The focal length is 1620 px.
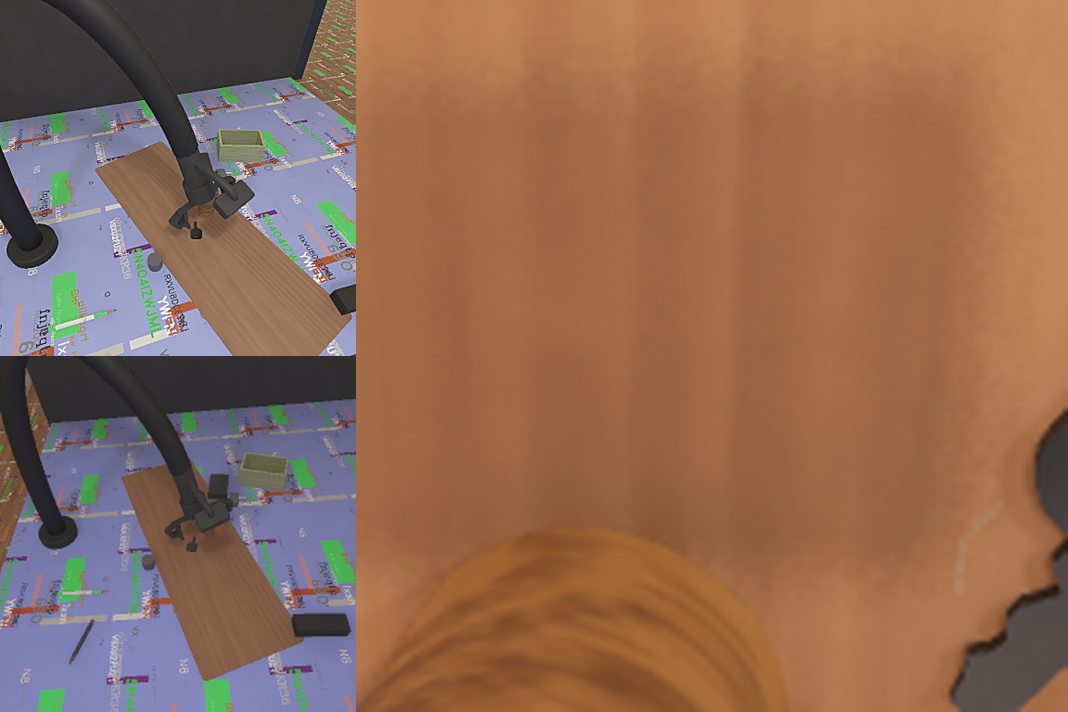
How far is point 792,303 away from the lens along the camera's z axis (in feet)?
0.466

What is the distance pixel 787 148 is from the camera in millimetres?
138

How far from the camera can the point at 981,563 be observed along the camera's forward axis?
0.147m

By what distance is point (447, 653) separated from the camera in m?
0.131
